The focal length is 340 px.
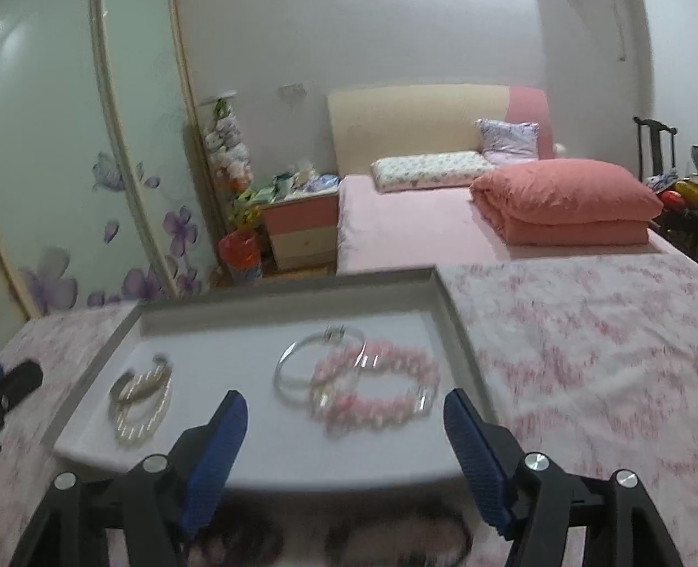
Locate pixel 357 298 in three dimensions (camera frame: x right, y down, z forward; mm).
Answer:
(8, 14, 318)

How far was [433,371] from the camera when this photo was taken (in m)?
0.23

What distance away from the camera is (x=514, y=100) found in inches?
71.16

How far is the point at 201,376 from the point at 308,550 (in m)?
0.18

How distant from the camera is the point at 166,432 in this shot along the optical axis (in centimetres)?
21.2

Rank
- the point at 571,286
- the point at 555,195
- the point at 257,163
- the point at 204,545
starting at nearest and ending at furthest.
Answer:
the point at 204,545 → the point at 571,286 → the point at 555,195 → the point at 257,163

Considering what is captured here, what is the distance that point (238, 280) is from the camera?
202.7 cm

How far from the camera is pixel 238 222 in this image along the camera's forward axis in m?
2.10

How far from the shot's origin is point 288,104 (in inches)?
76.28

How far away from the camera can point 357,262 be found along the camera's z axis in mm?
1112

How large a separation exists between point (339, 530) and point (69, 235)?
1338mm

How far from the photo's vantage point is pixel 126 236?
1.29 metres

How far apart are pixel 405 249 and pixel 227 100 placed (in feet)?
5.13

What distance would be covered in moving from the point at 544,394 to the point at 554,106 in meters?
2.50

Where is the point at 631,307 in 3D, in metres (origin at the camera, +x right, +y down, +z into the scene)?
(0.289, 0.017, 0.258)

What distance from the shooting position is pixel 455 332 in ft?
0.79

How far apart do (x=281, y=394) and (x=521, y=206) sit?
3.318 feet

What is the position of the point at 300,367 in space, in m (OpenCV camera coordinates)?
(-0.038, 0.067, 0.262)

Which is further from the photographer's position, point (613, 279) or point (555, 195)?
point (555, 195)

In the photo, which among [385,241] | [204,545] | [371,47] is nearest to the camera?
[204,545]

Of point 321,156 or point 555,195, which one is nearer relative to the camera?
point 555,195

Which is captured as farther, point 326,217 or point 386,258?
point 326,217

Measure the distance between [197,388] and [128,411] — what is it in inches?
2.75
